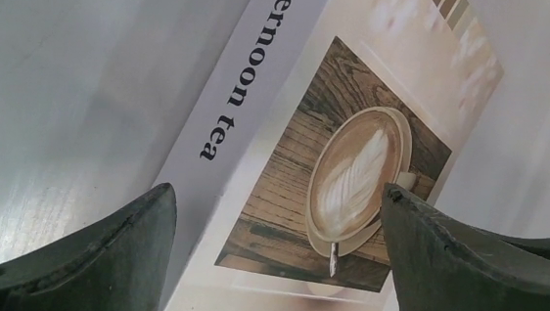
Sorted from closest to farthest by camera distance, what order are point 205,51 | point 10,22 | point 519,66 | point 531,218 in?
point 10,22
point 205,51
point 519,66
point 531,218

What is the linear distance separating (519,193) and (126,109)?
475 mm

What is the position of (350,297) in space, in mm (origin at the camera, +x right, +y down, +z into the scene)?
(41, 76, 227)

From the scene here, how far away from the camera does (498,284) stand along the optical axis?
6.9 cm

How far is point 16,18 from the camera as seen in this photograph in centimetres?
12.4

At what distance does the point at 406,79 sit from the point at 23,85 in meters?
0.151

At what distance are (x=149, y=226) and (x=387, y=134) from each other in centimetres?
12.0

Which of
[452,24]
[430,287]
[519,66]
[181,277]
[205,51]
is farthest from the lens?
[519,66]

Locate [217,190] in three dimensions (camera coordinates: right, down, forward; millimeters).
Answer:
(-20, 12, 146)

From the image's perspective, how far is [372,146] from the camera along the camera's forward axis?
191 mm

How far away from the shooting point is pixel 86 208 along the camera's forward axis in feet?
0.520

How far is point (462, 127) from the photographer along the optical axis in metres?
0.243

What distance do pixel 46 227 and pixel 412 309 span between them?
125 mm

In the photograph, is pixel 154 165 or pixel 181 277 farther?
pixel 154 165

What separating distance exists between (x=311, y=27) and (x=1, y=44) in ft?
0.316

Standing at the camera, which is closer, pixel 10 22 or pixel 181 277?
pixel 10 22

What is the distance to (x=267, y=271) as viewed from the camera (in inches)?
6.79

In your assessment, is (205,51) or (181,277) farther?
(205,51)

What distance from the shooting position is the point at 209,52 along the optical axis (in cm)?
16.8

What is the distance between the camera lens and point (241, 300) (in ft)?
0.551

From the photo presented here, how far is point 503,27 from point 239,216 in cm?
28.5

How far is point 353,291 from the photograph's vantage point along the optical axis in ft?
0.745

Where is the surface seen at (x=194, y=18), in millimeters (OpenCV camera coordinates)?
(-31, -53, 159)
